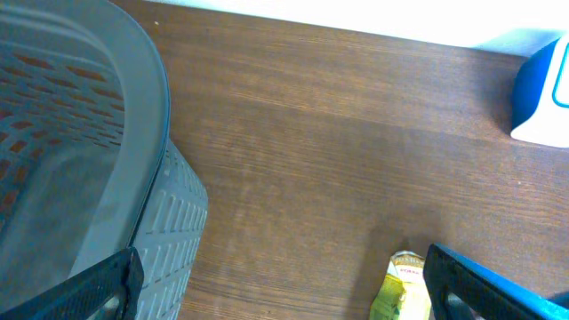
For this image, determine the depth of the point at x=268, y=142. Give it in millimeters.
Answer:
Roughly 414 millimeters from the viewpoint.
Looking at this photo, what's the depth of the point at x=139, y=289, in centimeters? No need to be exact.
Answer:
It's about 10 centimeters away.
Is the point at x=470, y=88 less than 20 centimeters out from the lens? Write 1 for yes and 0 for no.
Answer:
0
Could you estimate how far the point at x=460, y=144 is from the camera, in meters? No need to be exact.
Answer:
0.41 meters or so.
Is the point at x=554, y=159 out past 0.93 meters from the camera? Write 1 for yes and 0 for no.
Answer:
0
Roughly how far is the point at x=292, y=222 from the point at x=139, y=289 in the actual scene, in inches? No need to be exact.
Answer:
Roughly 12 inches in a straight line.
